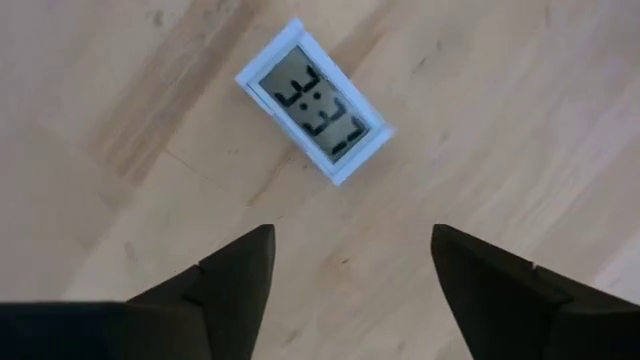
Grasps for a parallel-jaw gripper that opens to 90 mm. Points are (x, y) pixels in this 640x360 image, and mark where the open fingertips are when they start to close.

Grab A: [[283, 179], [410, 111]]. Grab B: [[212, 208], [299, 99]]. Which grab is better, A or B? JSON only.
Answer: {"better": "A", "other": "finger_hits_object"}

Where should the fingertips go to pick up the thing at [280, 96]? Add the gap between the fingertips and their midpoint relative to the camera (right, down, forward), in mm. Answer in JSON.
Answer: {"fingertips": [[270, 149], [361, 62]], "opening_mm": 56, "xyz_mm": [-3, -34, 144]}

